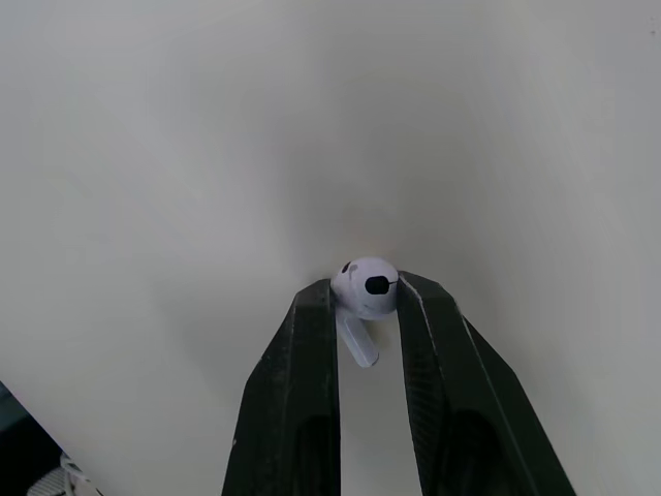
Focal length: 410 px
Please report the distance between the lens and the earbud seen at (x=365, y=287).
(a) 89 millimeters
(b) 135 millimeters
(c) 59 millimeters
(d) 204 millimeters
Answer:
a
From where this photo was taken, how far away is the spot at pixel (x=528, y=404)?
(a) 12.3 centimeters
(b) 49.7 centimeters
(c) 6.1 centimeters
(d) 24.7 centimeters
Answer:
c
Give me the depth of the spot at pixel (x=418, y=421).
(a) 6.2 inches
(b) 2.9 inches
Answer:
b
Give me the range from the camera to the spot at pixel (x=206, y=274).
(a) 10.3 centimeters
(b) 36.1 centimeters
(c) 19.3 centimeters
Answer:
a
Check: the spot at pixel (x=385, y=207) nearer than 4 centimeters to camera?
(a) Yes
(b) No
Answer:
b
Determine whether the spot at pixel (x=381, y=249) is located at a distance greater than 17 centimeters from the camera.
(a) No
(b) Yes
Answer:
a
